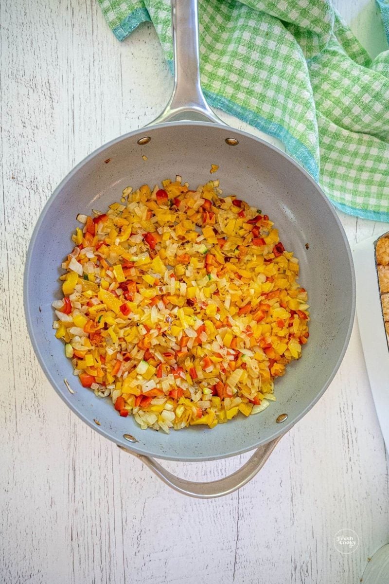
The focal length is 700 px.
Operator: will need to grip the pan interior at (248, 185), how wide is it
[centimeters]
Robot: 28.8 cm
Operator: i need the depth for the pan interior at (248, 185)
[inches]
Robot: 25.7 in
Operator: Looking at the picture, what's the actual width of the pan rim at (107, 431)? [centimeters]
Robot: 27.1 cm
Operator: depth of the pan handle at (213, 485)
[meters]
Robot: 0.580 m
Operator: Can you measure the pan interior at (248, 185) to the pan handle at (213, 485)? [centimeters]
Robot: 27.2 cm
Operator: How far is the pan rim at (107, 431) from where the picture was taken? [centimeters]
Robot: 57.7 cm
